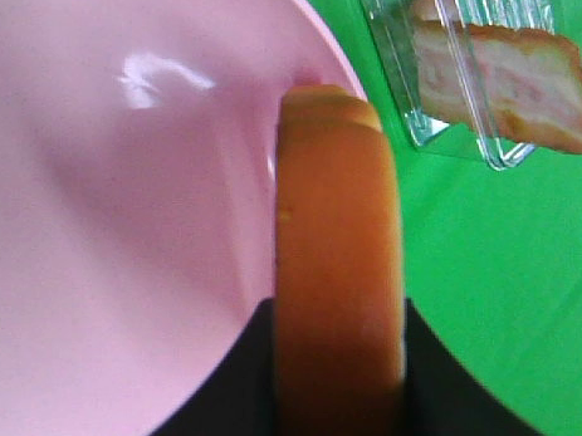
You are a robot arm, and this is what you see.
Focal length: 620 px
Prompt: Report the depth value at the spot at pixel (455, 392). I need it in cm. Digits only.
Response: 8.4

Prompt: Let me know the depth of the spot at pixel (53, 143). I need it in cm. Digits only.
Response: 18.1

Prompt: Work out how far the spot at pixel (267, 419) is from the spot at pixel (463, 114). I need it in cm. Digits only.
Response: 18.4

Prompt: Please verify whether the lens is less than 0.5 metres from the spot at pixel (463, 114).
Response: yes

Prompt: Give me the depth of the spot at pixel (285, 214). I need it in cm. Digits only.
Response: 8.8

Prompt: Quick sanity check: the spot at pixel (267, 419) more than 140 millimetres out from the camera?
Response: no

